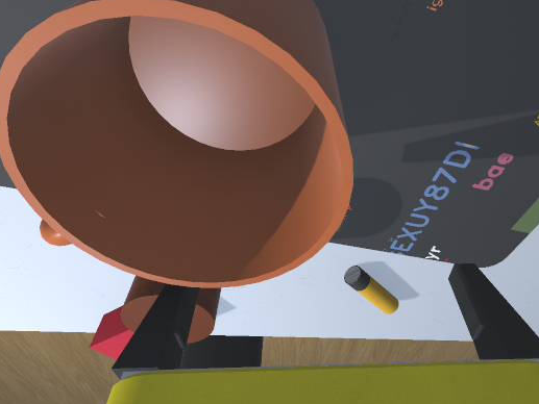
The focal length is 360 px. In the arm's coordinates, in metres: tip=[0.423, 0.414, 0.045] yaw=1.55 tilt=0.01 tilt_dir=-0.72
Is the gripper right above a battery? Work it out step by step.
Battery: at (371, 289)
Spot straight below the gripper: (318, 176)
Error right in the picture ≈ 0.039 m
Error up in the picture ≈ -0.088 m
Picture right, in the arm's axes = (cos(yaw), sin(yaw)) = (cos(1.55), sin(1.55)) = (0.021, 1.000)
Picture up, in the arm's axes = (-sin(yaw), cos(yaw)) = (-1.000, 0.021)
Move = error right * picture right + error up * picture up = 0.039 * (0.021, 1.000) + (-0.088) * (-1.000, 0.021) = (0.089, 0.037) m
New position = tip + move = (0.423, 0.414) + (0.089, 0.037) = (0.512, 0.451) m
Distance to move = sqrt(0.089^2 + 0.037^2) = 0.096 m
Lined up (within 0.02 m)? 0.096 >= 0.02, so no
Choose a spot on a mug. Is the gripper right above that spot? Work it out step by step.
Mug: at (180, 125)
Spot straight below the gripper: (318, 176)
Error right in the picture ≈ -0.066 m
Error up in the picture ≈ 0.034 m
Picture right, in the arm's axes = (cos(yaw), sin(yaw)) = (cos(1.55), sin(1.55)) = (0.021, 1.000)
Picture up, in the arm's axes = (-sin(yaw), cos(yaw)) = (-1.000, 0.021)
Move = error right * picture right + error up * picture up = -0.066 * (0.021, 1.000) + 0.034 * (-1.000, 0.021) = (-0.035, -0.065) m
New position = tip + move = (0.423, 0.414) + (-0.035, -0.065) = (0.388, 0.349) m
Distance to move = sqrt((-0.035)^2 + (-0.065)^2) = 0.074 m
Lined up (within 0.02 m)? 0.074 >= 0.02, so no
